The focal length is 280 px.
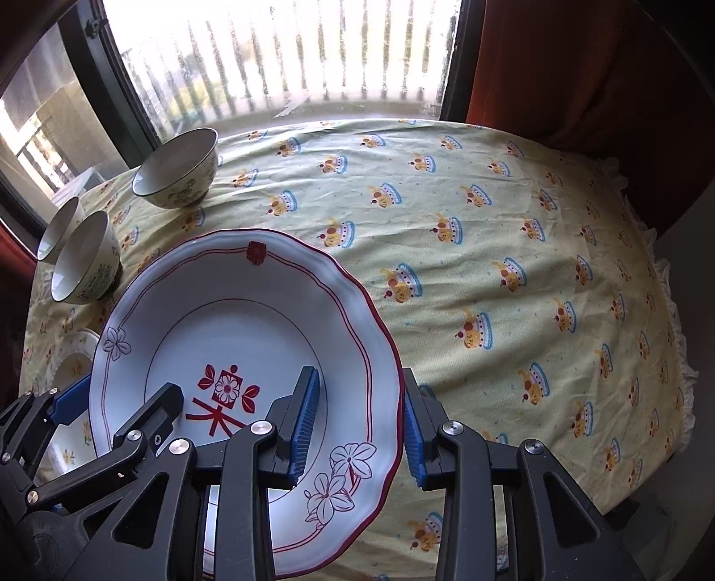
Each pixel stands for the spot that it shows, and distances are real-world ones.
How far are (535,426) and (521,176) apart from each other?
1.079 feet

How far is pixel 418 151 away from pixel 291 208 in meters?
0.192

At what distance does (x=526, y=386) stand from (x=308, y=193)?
1.007 ft

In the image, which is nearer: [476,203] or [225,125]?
[476,203]

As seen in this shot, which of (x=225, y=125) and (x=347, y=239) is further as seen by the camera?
(x=225, y=125)

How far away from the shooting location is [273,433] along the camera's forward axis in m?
0.074

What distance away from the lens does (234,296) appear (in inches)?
5.68

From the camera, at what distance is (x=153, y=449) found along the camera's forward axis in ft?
0.274

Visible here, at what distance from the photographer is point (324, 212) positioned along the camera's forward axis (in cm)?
28.4

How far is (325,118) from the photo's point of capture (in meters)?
0.504

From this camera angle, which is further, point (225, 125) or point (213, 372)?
point (225, 125)

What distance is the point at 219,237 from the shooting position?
0.137m

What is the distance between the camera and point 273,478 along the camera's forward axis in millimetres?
63

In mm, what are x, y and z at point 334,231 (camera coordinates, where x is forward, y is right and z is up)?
(274, -22, 76)

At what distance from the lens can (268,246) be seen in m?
0.134

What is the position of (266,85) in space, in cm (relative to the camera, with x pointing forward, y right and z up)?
(43.2, -19.5, 48.3)

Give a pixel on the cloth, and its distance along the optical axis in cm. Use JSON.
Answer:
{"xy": [514, 250], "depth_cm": 26.2}

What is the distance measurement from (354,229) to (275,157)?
0.570 feet
